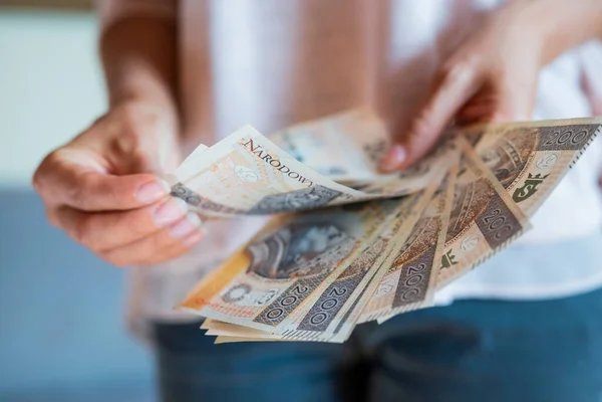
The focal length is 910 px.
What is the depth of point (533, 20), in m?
0.473
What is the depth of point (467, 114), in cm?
48.9
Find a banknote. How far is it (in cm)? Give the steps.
Location: (278, 180)
Endpoints: (168, 178), (432, 180)
Apparent span = √((432 − 168)² + (180 − 178)²) = 264 px
Real span ≈ 12.5 cm
Distance from the camera = focal length × real span / apparent span = 910 × 12.5 / 264 = 43.1 cm
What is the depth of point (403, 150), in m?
0.490
